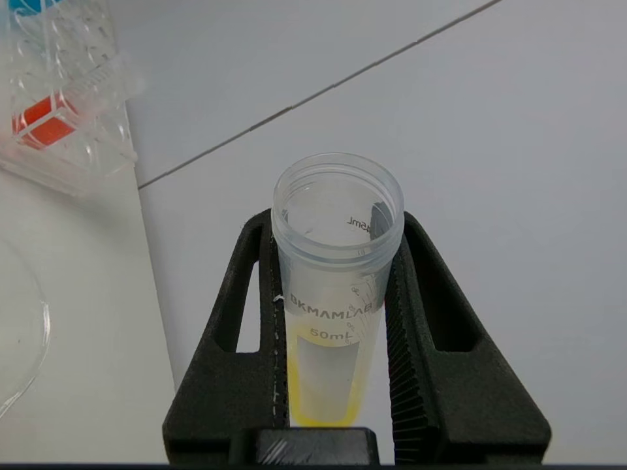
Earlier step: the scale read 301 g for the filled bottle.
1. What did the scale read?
The scale read 301 g.
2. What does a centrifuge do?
It spins samples quickly to separate their parts by density.
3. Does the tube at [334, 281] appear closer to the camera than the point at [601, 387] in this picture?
Yes.
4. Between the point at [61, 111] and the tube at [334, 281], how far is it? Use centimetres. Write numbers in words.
Twenty-six centimetres.
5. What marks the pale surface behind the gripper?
A thin dark line runs diagonally across it.
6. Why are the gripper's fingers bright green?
They aren't green; the gripper's fingers are black.
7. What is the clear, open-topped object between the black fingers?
It is a plastic lab tube.
